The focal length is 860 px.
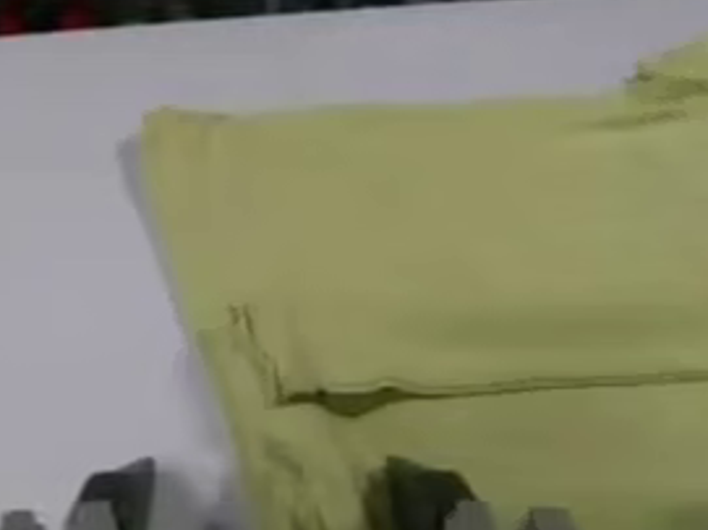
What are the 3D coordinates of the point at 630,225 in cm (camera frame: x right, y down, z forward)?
(11.1, -1.6, 37.3)

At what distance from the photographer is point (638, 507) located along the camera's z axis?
0.24m

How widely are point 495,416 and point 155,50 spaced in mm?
318

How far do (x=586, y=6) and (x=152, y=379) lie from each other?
460 mm

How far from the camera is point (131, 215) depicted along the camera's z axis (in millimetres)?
347

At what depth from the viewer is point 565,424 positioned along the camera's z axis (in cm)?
26.9

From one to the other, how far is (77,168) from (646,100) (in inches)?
11.66

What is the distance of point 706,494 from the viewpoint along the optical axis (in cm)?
24.9

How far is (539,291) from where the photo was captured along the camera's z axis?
0.33 metres

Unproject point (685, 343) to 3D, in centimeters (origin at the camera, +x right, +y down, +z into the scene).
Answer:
(10.9, 2.7, 30.8)

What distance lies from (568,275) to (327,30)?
10.51 inches

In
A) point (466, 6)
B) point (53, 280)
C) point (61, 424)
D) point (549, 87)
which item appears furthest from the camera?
point (466, 6)

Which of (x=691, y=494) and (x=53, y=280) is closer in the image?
(x=691, y=494)

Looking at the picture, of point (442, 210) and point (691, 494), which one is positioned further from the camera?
point (442, 210)

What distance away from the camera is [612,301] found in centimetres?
32.2

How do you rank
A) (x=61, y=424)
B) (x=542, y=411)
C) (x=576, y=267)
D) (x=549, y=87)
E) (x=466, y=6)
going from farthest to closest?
(x=466, y=6) > (x=549, y=87) > (x=576, y=267) > (x=542, y=411) > (x=61, y=424)

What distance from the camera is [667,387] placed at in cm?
29.0

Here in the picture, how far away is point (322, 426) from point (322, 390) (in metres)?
0.01

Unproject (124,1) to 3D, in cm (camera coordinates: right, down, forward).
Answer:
(-32.4, -37.1, 118.4)

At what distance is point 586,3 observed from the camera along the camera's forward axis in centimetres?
62.0

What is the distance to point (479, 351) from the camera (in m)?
0.29

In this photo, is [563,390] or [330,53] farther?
[330,53]

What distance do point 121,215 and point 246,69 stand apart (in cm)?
16.2
